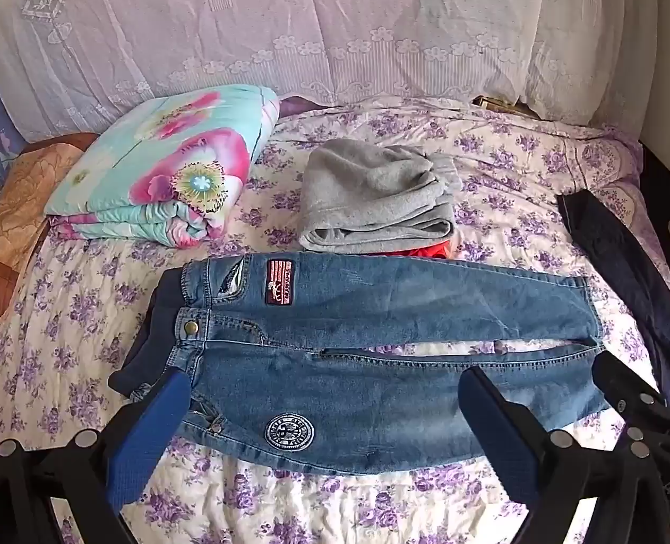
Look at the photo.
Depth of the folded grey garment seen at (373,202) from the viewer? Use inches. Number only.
16.9
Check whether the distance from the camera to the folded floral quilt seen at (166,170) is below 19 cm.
No.
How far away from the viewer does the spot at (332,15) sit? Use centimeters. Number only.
54.2
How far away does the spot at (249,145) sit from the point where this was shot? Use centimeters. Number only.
57.6
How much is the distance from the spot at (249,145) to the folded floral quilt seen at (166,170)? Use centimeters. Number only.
17.6
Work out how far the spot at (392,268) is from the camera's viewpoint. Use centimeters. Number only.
44.4
